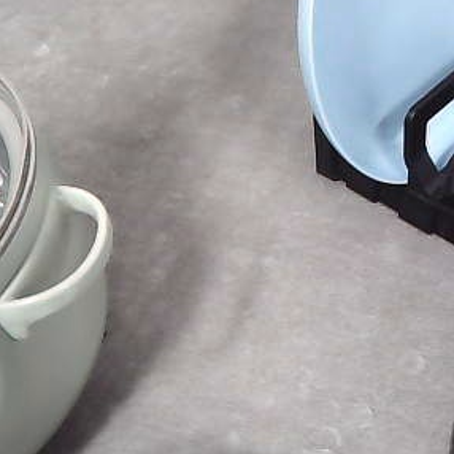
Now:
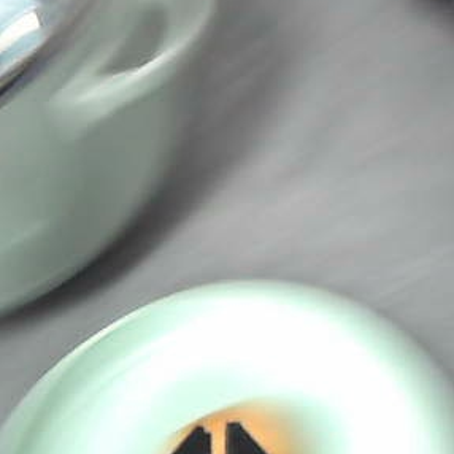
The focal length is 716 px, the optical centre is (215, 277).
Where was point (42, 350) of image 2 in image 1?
out of view
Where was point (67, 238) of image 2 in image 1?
out of view
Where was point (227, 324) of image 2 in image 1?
out of view
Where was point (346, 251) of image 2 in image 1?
[272, 422]
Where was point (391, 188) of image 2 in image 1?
[306, 355]
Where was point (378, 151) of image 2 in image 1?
[290, 321]
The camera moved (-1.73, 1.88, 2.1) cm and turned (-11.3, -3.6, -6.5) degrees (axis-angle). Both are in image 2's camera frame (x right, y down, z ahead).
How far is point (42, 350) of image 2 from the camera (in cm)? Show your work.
Match in image 1: out of view, so can't triangulate
Depth ≈ 36.8 cm
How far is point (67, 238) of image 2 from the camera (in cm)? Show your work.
Match in image 1: out of view, so can't triangulate
Depth ≈ 33.5 cm
